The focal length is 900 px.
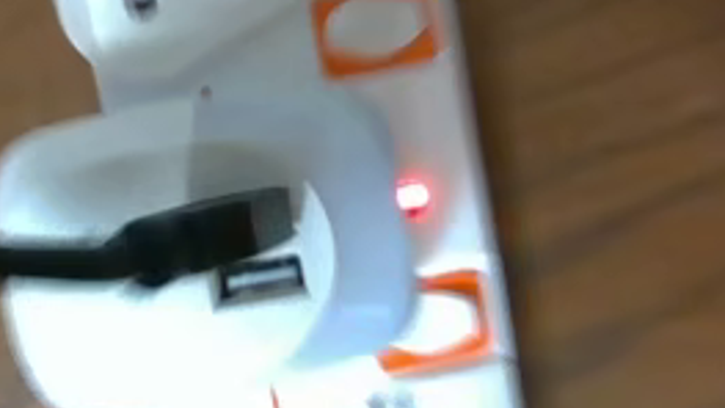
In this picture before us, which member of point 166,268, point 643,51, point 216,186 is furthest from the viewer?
point 643,51

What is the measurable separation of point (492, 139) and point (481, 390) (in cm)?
5.1

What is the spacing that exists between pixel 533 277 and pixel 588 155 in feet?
0.085

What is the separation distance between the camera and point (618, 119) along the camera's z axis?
0.619 feet

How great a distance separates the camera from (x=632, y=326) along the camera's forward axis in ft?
0.630

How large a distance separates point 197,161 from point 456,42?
2.96 inches

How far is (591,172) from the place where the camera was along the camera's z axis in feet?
0.622

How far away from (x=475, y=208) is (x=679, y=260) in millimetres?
46

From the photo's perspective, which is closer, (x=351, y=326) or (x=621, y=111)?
(x=351, y=326)

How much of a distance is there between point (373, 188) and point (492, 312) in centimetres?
4.9

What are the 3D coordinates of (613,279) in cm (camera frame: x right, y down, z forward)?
(4.8, 1.5, 19.1)

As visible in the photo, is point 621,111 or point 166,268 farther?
point 621,111

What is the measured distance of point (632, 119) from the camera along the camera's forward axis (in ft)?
0.618

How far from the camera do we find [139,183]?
13.2cm

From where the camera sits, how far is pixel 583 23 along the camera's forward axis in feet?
0.615

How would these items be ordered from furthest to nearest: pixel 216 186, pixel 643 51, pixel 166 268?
1. pixel 643 51
2. pixel 216 186
3. pixel 166 268

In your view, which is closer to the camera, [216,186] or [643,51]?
[216,186]

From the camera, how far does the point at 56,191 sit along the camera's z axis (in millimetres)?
134

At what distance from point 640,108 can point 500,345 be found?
5.4 cm

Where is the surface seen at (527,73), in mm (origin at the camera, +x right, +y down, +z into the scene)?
(31, -25, 188)

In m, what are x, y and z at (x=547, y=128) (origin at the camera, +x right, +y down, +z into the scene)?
(0.035, -0.014, 0.189)

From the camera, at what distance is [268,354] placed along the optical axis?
13.6cm

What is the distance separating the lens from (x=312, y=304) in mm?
135
